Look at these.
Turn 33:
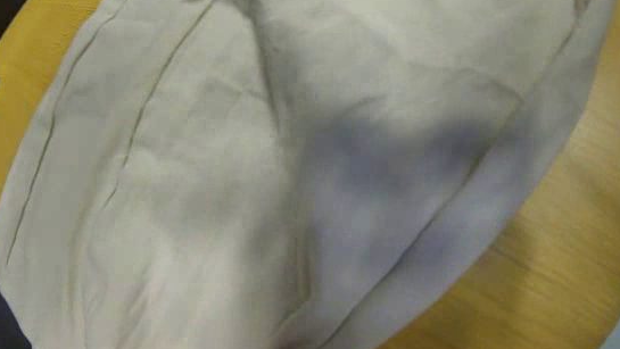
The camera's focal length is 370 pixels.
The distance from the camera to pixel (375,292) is thirteen centimetres.
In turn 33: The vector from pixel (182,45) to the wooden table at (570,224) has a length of twenty-one centimetres.
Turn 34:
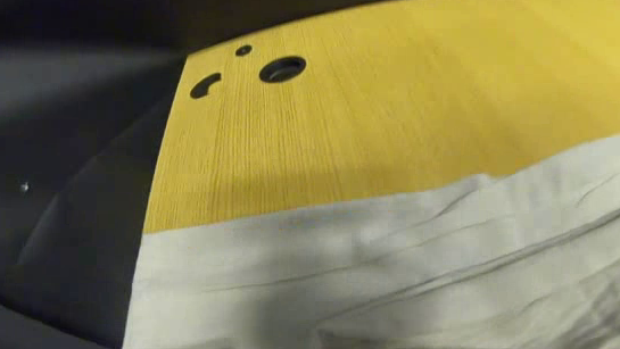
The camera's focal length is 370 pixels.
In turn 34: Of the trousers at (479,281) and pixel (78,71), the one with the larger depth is pixel (78,71).
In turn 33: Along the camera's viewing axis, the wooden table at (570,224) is twelve centimetres out.
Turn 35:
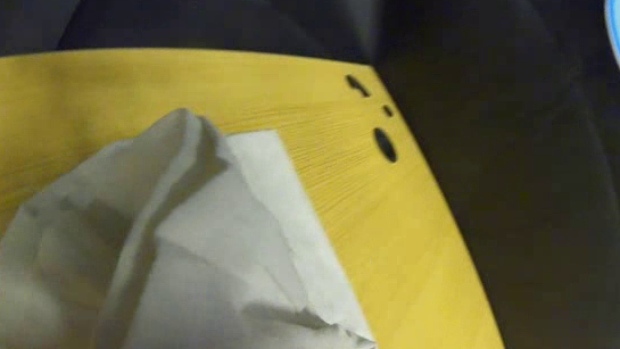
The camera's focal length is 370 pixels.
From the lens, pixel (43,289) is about ten centimetres away.
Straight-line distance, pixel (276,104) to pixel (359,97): nineteen centimetres.
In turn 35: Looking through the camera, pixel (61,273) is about eleven centimetres away.
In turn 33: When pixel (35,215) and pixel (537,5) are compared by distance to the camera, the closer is pixel (537,5).
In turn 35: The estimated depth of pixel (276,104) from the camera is thirty centimetres.
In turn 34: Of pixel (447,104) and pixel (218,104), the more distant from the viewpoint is pixel (218,104).
